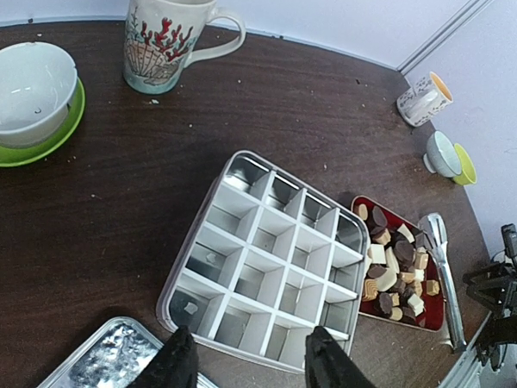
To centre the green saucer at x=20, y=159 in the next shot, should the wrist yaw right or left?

Left

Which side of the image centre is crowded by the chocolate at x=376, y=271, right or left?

Right

